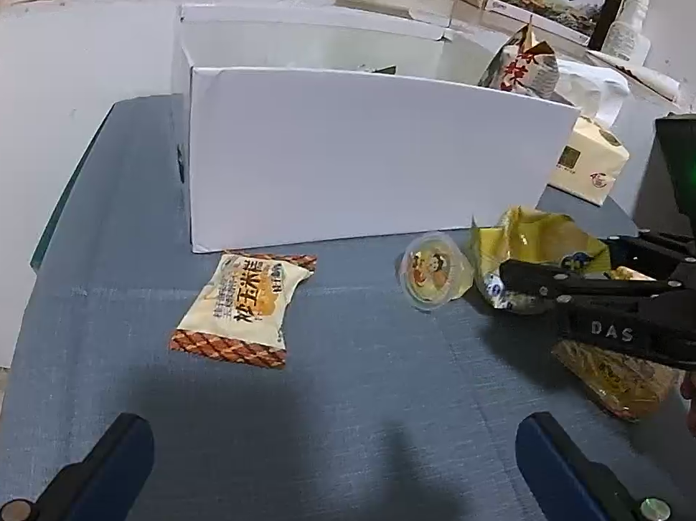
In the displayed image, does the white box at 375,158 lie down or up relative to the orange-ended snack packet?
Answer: up
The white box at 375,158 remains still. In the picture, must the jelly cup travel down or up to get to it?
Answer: up
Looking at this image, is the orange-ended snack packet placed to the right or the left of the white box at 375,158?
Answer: left
